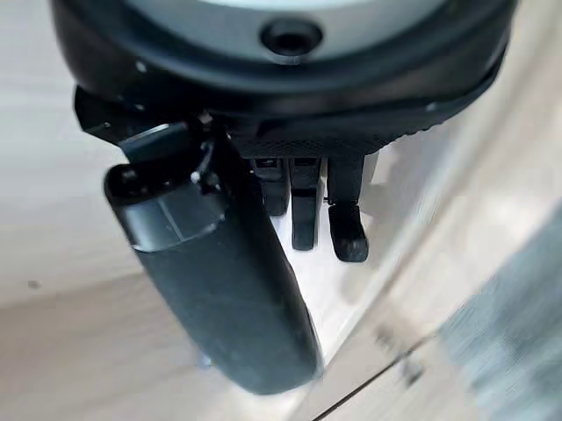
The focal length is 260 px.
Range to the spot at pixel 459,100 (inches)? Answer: Estimated at 2.4 in.
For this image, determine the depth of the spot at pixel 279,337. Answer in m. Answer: Roughly 0.072 m from the viewpoint.
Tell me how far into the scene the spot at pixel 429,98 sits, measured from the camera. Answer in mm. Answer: The camera is 59 mm from the spot at pixel 429,98.
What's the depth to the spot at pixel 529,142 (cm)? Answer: 17.2 cm.
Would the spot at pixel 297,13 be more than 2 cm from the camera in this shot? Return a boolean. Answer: true
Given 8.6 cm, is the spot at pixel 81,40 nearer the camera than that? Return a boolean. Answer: true
